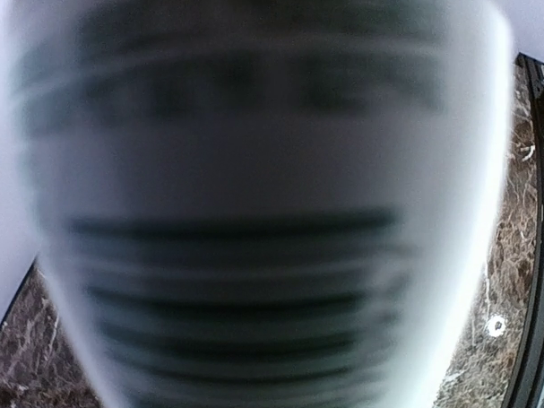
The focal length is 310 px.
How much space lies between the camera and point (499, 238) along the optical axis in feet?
1.102

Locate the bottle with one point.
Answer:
(254, 216)

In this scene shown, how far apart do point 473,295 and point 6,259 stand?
0.708m

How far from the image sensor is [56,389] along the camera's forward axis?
307mm

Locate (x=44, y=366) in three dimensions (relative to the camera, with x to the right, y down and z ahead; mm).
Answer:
(-339, 242, 326)

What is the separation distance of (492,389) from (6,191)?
729mm

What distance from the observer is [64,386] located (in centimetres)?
31.0

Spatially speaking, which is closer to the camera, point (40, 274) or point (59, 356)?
point (59, 356)

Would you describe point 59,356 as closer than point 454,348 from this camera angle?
No

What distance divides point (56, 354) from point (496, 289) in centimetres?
60.6

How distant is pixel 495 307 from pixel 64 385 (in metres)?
0.580

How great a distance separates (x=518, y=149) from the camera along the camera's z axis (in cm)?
39.8

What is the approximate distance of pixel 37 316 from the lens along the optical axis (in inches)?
14.50

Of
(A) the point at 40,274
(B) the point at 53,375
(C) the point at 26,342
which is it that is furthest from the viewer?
(A) the point at 40,274

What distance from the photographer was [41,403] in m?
0.296

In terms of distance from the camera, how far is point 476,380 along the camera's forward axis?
0.257 metres

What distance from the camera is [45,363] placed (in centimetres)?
32.8

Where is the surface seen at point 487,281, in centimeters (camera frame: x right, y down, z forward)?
(27.2, 9.5, 31.2)
